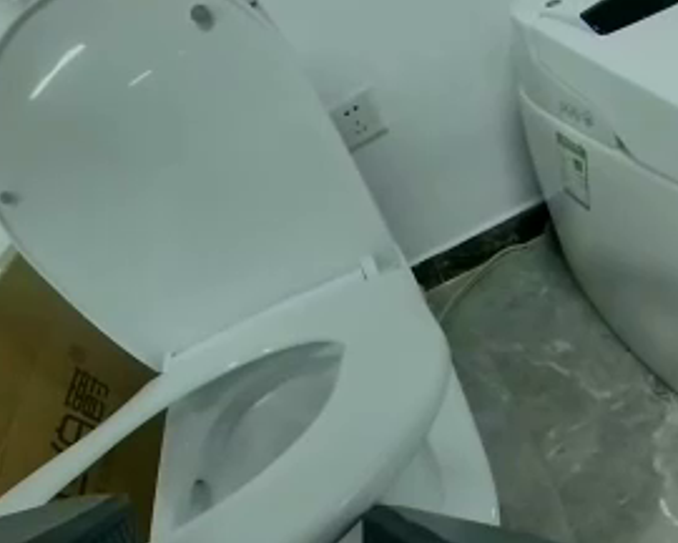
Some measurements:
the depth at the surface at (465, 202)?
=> About 81.4cm.
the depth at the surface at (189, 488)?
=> About 36.3cm.
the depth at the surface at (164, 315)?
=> About 42.2cm.
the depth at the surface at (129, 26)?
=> About 26.0cm.
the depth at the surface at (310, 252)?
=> About 40.4cm.
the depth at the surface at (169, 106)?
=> About 30.2cm.
